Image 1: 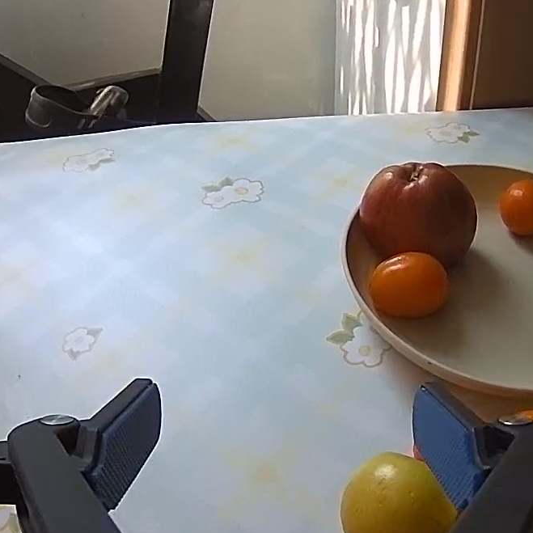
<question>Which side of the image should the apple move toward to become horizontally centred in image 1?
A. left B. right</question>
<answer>A</answer>
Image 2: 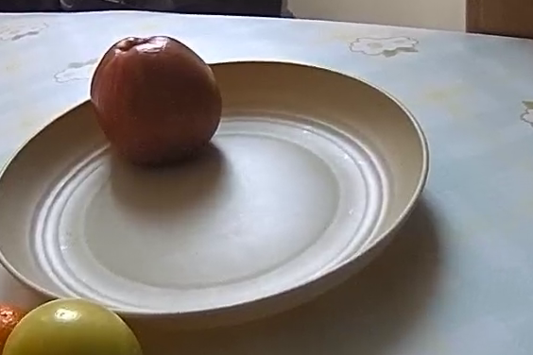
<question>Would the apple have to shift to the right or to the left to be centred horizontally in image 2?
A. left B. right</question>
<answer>B</answer>
